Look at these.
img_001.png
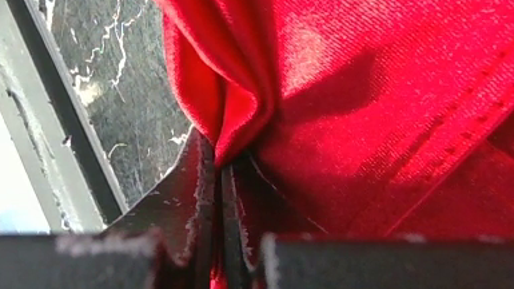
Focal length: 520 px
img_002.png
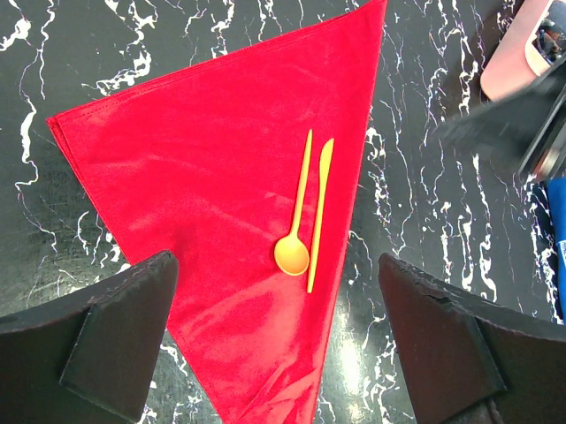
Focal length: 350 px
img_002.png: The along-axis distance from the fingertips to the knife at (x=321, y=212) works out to eighteen centimetres.
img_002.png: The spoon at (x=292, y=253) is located twenty-three centimetres from the end effector's fingertips.
